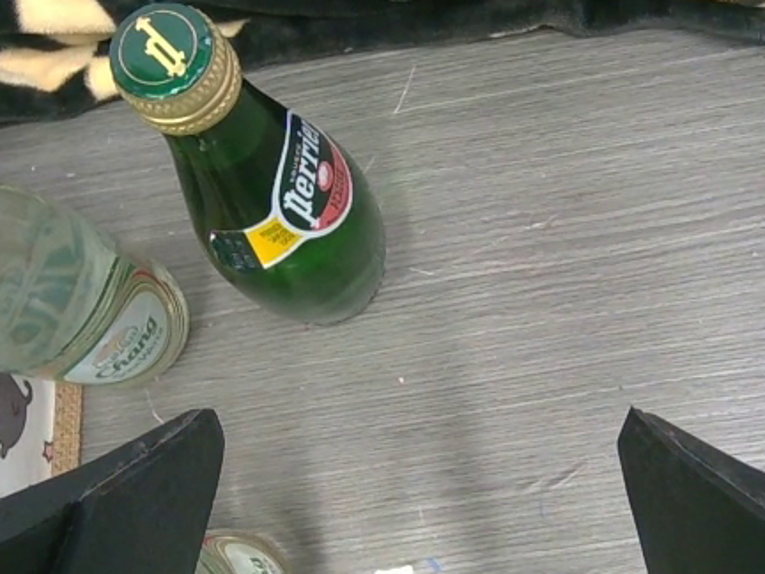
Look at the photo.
The along-axis distance from the fingertips to the bottle at (282, 206) works out to 88 mm.
The side of the gripper that the bottle at (282, 206) is on is the left.
The green-and-gold cap at (176, 68) has a depth from the camera of 156 mm.
Taken left-right from the claw, the green-and-gold cap at (176, 68) is located 55 mm to the left.
